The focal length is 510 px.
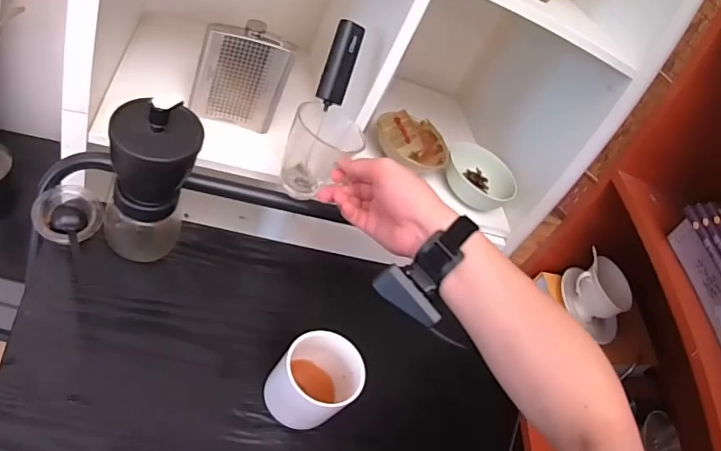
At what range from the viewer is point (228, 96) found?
0.676 m

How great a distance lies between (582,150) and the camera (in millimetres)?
713

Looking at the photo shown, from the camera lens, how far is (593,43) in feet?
1.952

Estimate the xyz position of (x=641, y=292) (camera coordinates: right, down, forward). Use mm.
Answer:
(492, 115, 770)

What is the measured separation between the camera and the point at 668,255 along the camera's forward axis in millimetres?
574

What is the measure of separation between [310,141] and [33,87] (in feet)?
2.024

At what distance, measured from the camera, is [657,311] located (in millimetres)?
794

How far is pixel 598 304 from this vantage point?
0.721m

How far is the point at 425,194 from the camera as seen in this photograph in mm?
461

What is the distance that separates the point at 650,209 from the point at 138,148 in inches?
25.74

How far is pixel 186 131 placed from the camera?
452 mm

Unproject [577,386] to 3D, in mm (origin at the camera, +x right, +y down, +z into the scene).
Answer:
(179, 126, 364)

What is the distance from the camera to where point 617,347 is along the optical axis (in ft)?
2.475

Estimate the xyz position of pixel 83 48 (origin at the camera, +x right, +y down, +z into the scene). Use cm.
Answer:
(-31.3, -20.8, 49.5)
